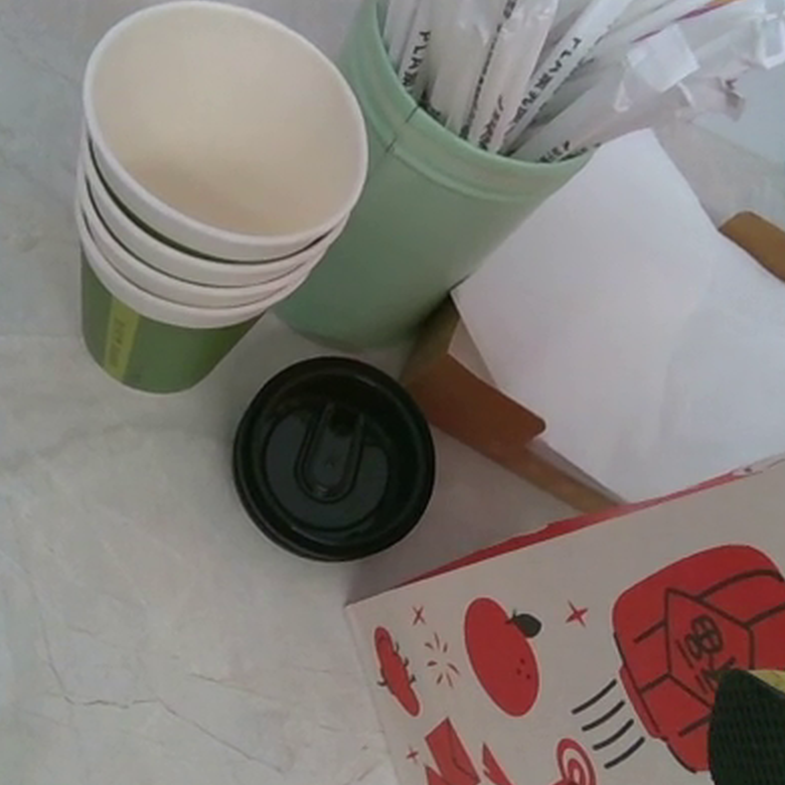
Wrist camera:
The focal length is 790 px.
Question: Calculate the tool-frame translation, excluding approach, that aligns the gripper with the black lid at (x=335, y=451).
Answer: The gripper should go 0.3 inches right and 4.0 inches down.

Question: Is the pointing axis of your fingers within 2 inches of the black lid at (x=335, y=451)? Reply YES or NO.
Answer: NO

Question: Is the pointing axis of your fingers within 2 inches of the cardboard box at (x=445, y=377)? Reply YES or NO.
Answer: NO

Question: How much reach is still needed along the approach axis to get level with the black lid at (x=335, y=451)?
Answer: About 9.9 inches, forward only.

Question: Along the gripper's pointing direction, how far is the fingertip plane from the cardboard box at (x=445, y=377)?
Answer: That'd be 10.8 inches.

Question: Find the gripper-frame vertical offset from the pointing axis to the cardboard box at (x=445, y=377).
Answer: Move the gripper 2.9 inches down.

